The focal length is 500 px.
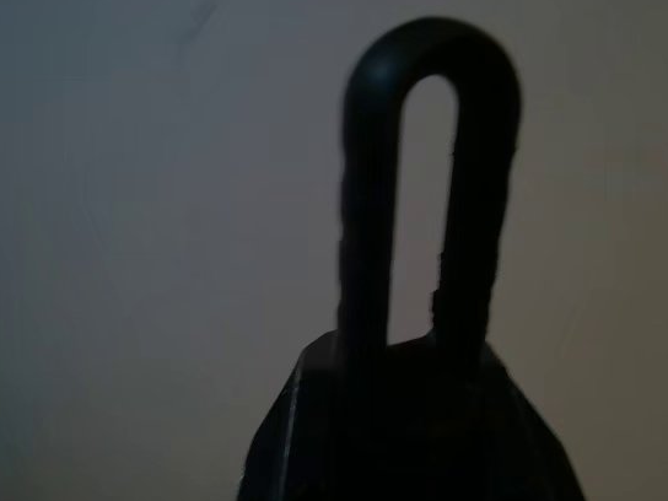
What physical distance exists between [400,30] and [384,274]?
1.22 inches

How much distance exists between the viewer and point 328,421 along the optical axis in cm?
7.0

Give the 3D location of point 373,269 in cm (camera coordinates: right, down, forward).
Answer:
(0.5, 0.3, 6.6)

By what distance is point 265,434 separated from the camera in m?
0.07

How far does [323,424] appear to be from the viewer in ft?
0.23

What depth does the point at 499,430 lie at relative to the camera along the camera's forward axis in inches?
2.74

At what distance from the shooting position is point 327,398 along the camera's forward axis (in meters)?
0.07

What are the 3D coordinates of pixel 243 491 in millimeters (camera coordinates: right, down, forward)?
(-12, 32, 65)

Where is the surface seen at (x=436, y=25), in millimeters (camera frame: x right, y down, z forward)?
(12, -26, 58)

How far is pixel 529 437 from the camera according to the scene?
69mm

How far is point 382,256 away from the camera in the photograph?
0.216ft

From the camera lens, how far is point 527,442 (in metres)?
0.07

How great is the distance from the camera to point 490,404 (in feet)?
0.24
